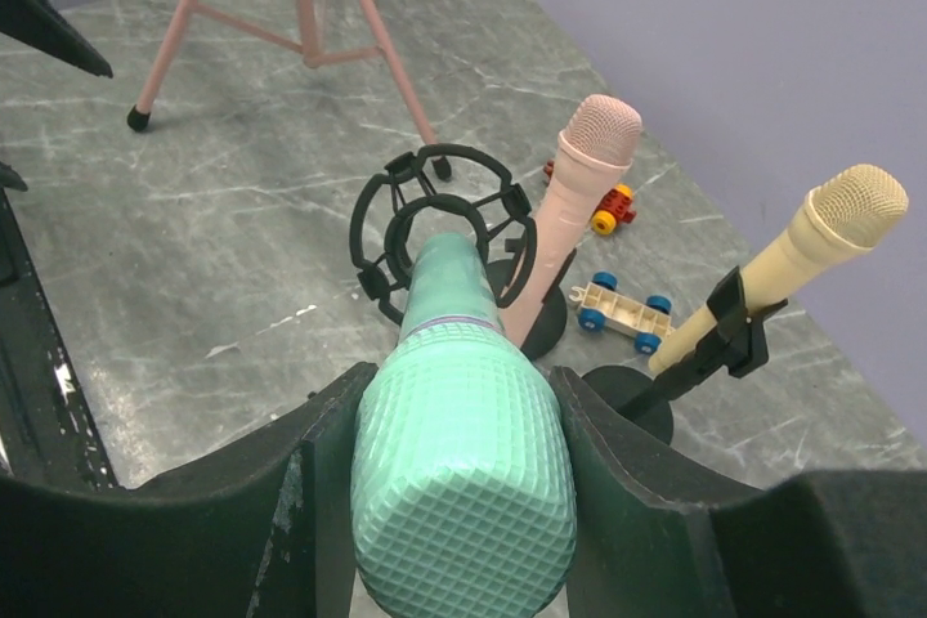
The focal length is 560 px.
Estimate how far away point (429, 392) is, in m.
0.108
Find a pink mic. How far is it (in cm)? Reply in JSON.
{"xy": [598, 138], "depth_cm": 33.6}
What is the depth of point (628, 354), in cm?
59.6
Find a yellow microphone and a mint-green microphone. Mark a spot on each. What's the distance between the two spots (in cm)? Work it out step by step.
Yellow microphone: at (851, 209), depth: about 31.8 cm
Mint-green microphone: at (461, 495), depth: about 9.0 cm
Offset across the image: about 23.1 cm
Depth offset = 31.8 - 9.0 = 22.8 cm
Straight-line distance = sqrt(offset across the image^2 + depth offset^2) = sqrt(23.1^2 + 22.8^2) = 32.5 cm
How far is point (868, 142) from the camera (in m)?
0.523
